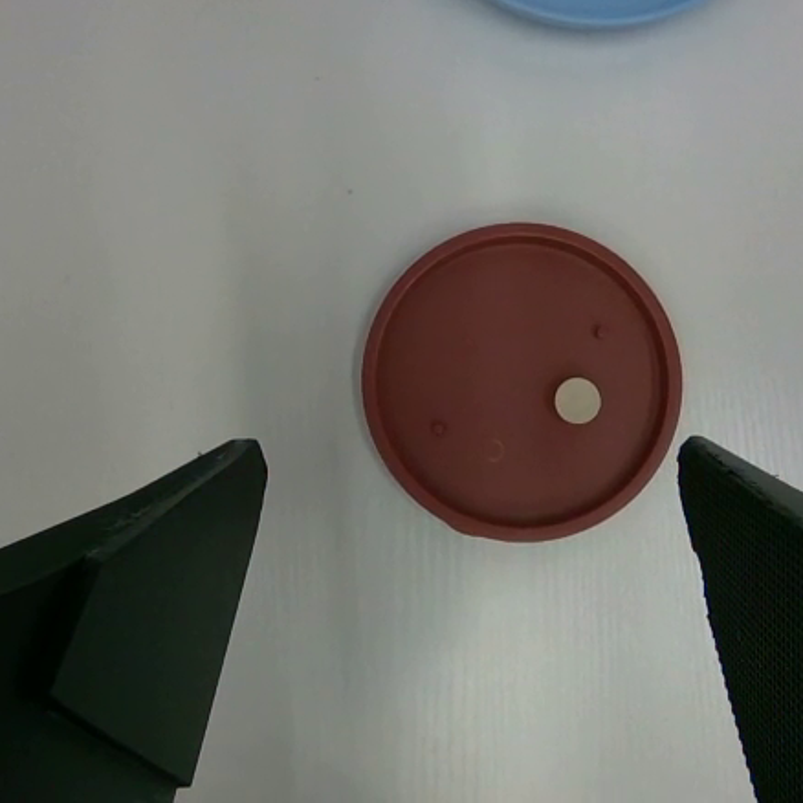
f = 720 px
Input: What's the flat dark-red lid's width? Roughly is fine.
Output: about 14 cm
